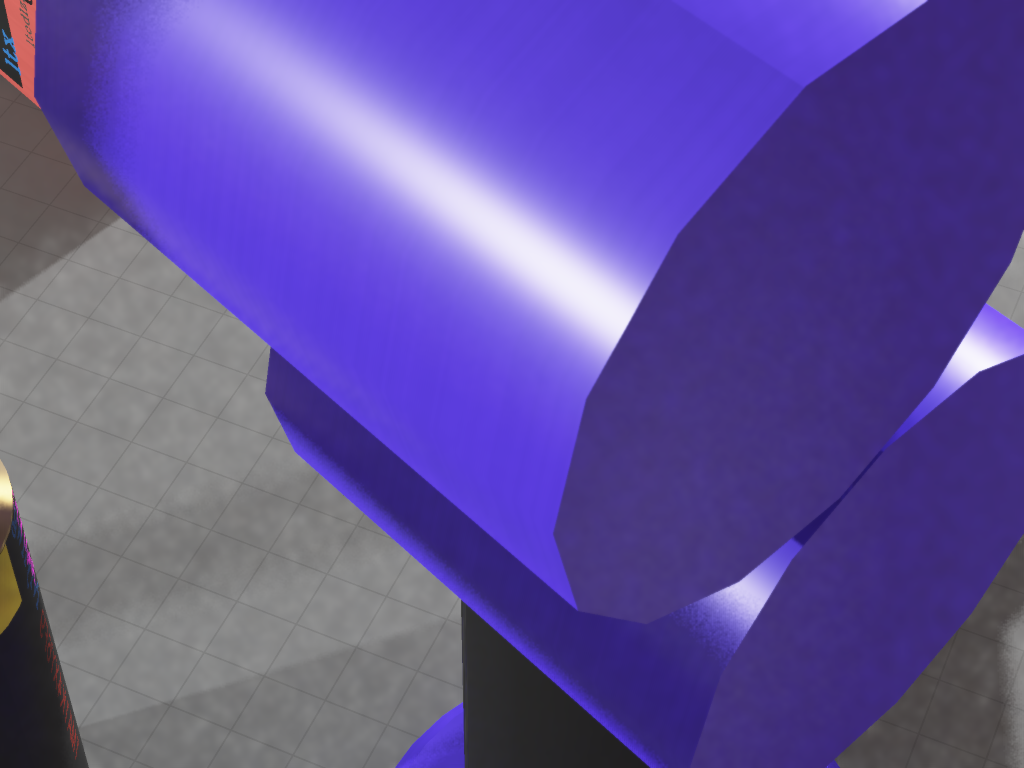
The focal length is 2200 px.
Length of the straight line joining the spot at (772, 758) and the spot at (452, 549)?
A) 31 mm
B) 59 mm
B)
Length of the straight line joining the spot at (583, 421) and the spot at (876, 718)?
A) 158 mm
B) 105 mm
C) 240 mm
A)
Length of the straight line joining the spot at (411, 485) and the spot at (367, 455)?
10 mm
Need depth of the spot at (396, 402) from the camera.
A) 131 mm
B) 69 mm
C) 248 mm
C)
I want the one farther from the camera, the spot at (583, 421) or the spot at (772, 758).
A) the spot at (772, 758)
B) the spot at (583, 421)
A)
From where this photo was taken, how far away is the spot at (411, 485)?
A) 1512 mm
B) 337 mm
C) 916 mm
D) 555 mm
B)
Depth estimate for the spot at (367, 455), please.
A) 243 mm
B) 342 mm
B)
